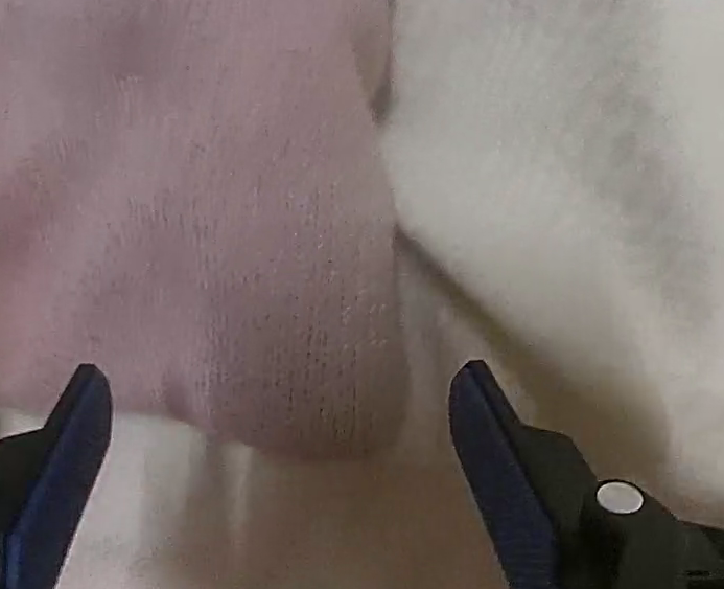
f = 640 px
hey which is further back, point column 403, row 435 or point column 127, row 531
point column 127, row 531
Report the depth value at point column 498, row 158.
16.1 cm
Give me the range from the camera to point column 639, row 28.
14.4 cm
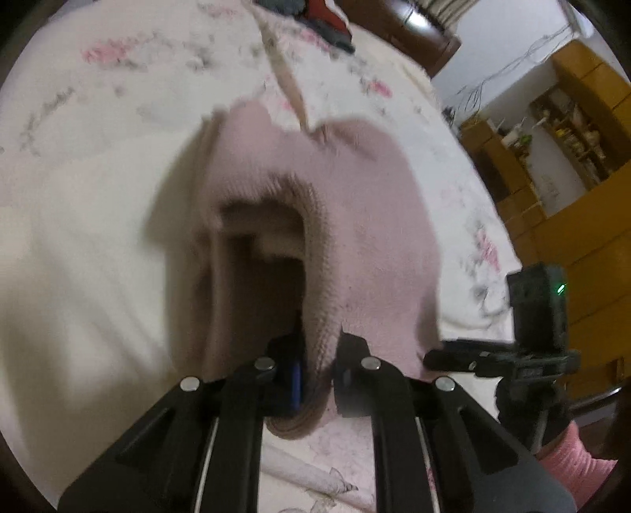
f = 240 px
hey which is further back, point column 462, row 184 or point column 395, row 313
point column 462, row 184
Report the depth value at point column 404, row 326.
18.0 cm
Give me the range from the camera to point column 398, row 167.
23.9 cm
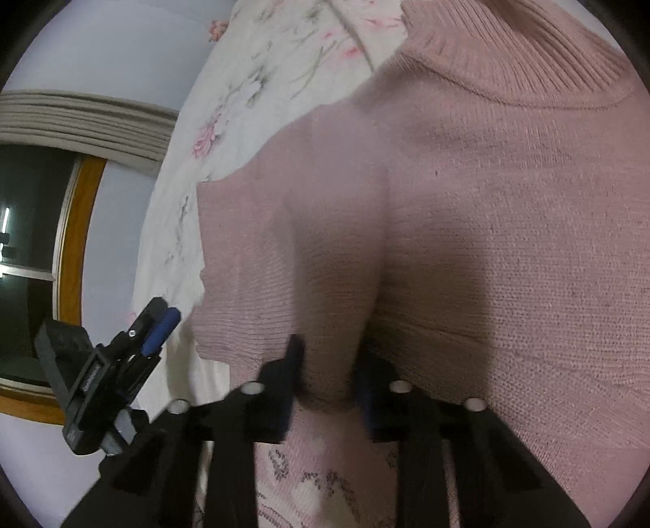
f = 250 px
hey which is further back, point column 483, row 369 or point column 376, row 453
point column 376, row 453
Report the depth value at point column 430, row 418.
6.2 cm
Give me the range from the camera to point column 289, row 177.
16.8 cm
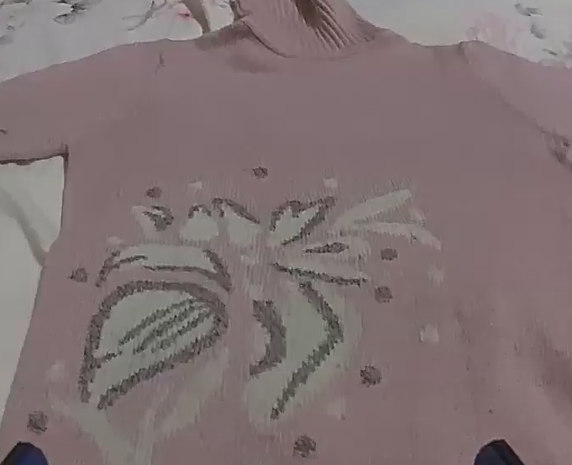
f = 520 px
hey which is further back, point column 474, row 4 or point column 565, row 452
point column 474, row 4
Report the depth value at point column 81, row 291.
30.7 cm
Give me the range from the camera to point column 390, row 44.
54.6 cm
